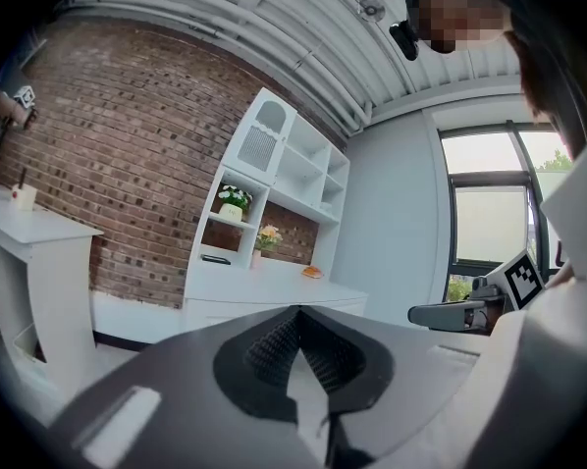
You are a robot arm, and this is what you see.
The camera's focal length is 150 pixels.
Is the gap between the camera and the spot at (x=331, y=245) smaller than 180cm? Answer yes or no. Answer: Yes
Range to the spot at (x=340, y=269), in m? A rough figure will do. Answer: 1.46m
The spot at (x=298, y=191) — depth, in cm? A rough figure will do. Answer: 127cm
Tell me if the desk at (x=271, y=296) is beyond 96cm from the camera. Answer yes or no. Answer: No
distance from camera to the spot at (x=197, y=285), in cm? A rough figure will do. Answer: 39cm
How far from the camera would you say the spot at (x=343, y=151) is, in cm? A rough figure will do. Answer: 182cm
